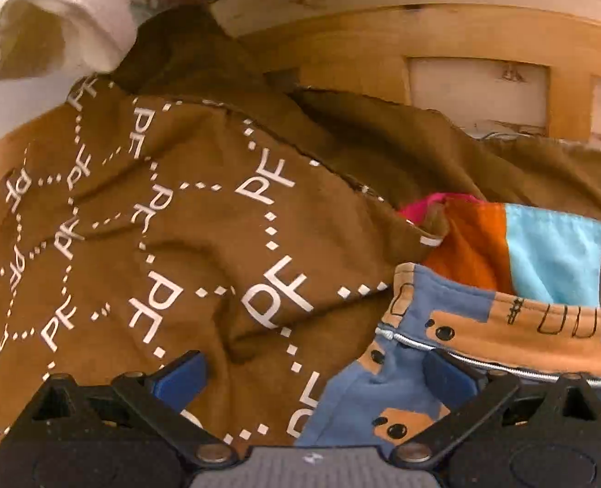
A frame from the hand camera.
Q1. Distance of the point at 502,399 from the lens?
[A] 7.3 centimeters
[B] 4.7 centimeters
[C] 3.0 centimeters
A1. A

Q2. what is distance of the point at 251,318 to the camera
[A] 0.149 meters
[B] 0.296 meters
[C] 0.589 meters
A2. A

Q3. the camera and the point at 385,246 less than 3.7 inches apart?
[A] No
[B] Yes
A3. A

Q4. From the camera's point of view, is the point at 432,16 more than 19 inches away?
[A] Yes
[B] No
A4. B

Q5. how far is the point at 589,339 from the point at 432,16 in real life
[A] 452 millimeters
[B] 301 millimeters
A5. B

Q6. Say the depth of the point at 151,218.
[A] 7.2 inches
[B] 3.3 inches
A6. A

